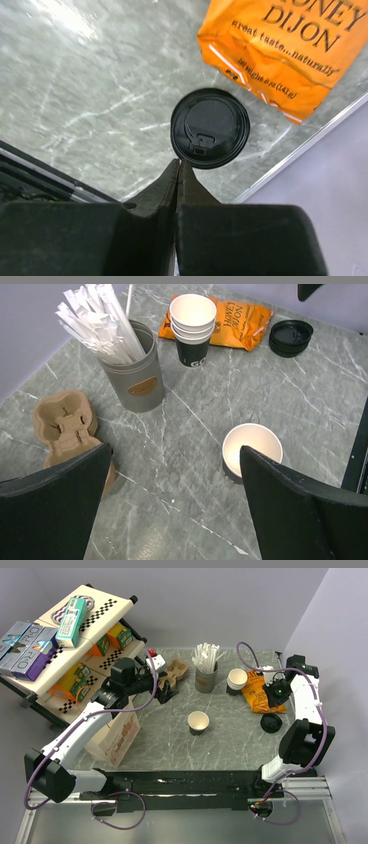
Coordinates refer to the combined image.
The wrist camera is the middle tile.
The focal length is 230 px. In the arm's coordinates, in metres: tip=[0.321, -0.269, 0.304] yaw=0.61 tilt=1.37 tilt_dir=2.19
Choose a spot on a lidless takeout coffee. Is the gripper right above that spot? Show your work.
Lidless takeout coffee: pixel (253, 436)
Where the gripper would land: (187, 508)
Offset right in the image ≈ 0.110 m
Offset up in the image ≈ 0.099 m
Image right, in the arm's axes = (cos(yaw), sin(yaw)) = (cos(0.61), sin(0.61)) = (0.820, 0.573)
Image up, in the arm's axes = (-sin(yaw), cos(yaw)) = (-0.573, 0.820)
Move = offset right × image right + offset up × image up = 0.110 × (0.820, 0.573) + 0.099 × (-0.573, 0.820) = (0.033, 0.144) m
New position = tip + move = (0.321, -0.269) + (0.033, 0.144) = (0.354, -0.125) m
Distance to move = √(0.033² + 0.144²) = 0.148 m
Lined up (within 0.02 m)? 0.148 ≥ 0.02, so no
